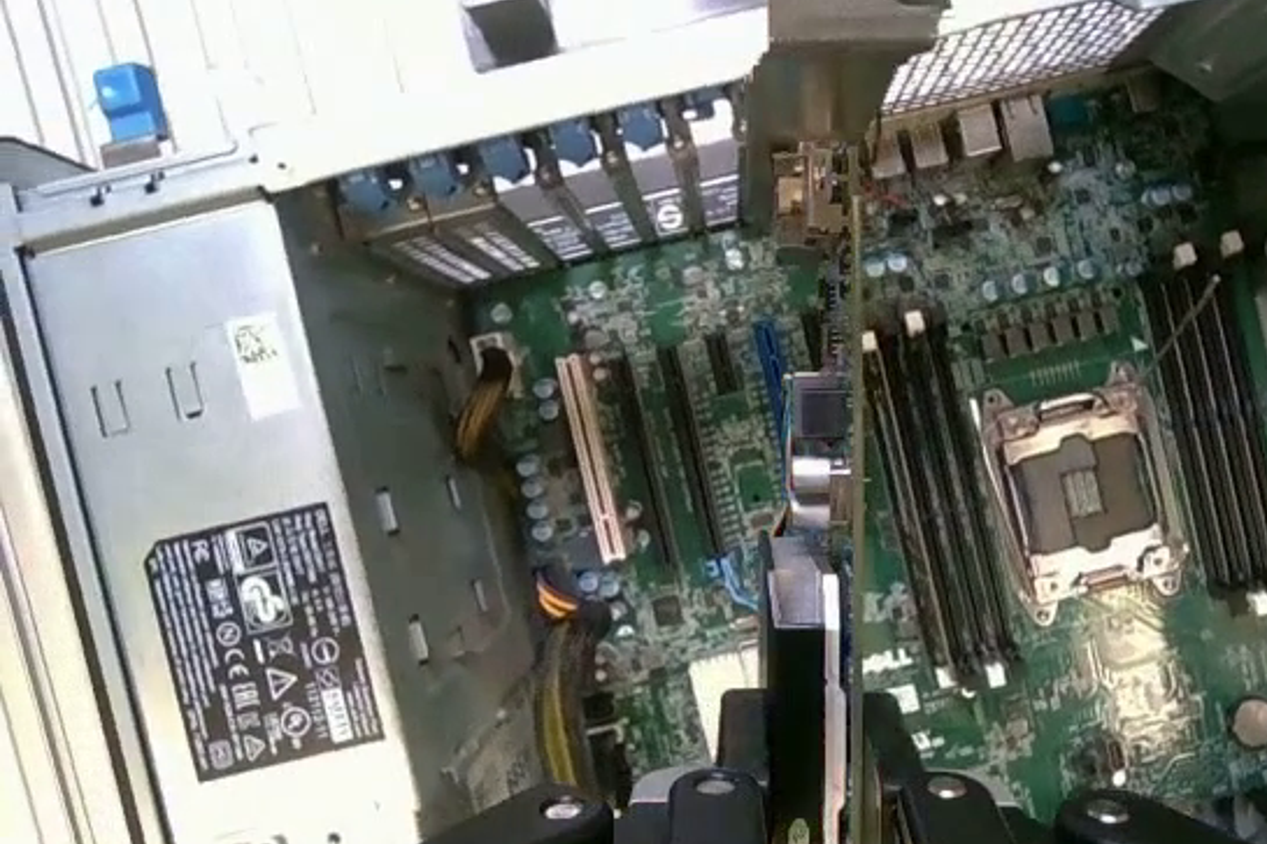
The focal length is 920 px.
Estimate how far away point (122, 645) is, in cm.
23.9
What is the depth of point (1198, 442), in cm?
38.7
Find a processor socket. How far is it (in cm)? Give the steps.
Location: (1082, 487)
Endpoints: (1061, 397), (1104, 585)
Size in pixels = sqrt((1104 - 1061)^2 + (585 - 397)^2) = 193 px
Real size ≈ 8.1 cm
Depth = focal length * real size / size in pixels = 920 * 8.1 / 193 = 38.6 cm
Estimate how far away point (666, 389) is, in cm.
38.2
